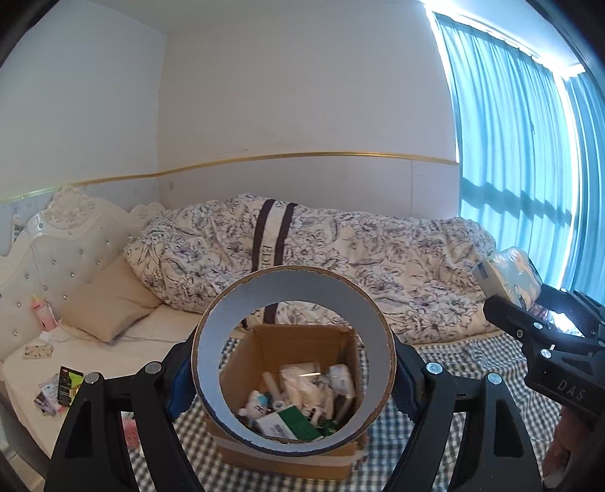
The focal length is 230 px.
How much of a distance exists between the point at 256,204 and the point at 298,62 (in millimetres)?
1022

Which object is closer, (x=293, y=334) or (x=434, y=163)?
(x=293, y=334)

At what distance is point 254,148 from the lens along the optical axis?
1337 millimetres

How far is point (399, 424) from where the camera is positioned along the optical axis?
0.334m

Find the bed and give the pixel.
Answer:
[93, 360]

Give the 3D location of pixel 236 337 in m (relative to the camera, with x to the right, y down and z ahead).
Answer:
(-0.195, 0.270, 0.640)

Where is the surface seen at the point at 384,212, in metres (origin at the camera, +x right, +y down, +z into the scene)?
(0.478, -0.196, 1.300)

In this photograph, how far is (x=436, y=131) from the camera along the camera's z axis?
111.8cm

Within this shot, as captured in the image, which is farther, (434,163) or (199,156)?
(199,156)

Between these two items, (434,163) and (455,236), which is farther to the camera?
(434,163)

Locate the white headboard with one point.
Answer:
[55,242]

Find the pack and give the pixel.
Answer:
(507,276)

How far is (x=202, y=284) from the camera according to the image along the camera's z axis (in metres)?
0.690

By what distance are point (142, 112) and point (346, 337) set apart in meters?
1.879

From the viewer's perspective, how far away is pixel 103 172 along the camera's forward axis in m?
0.975

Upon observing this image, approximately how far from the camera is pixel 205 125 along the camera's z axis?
52.86 inches

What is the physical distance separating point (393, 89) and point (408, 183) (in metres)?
0.591

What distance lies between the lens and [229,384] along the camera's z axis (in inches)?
13.39

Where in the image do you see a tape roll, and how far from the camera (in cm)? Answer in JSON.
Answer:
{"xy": [292, 287], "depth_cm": 11.2}

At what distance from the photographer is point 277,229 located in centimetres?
90.7

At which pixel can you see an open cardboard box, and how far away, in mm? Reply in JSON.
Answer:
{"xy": [302, 337], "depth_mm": 471}

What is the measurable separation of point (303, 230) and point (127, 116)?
146.9cm
